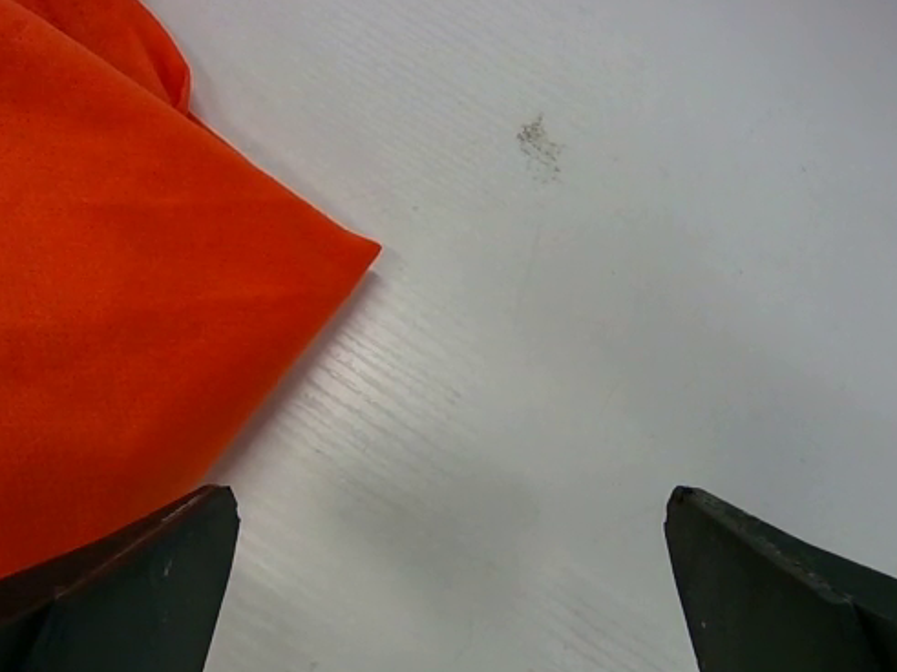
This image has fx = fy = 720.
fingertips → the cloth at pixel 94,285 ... 4.0 in
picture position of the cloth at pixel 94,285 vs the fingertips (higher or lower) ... higher
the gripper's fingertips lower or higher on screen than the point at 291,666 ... higher
